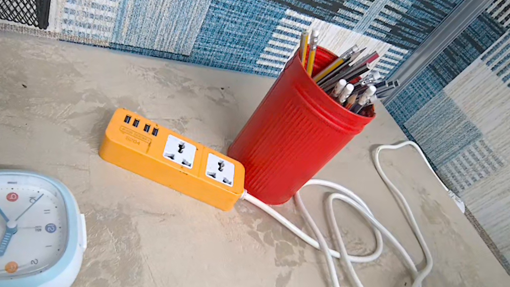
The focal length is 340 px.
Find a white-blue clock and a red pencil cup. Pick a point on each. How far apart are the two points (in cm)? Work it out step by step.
White-blue clock: at (6, 225), depth ≈ 23.6 cm
Red pencil cup: at (299, 129), depth ≈ 35.8 cm
Offset across the image ≈ 24.5 cm
Depth offset = 35.8 - 23.6 = 12.2 cm
Straight-line distance = √(offset across the image² + depth offset²) = √(24.5² + 12.2²) = 27.4 cm
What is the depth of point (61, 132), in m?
0.349
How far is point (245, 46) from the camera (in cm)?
58.3
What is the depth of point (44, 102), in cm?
36.1
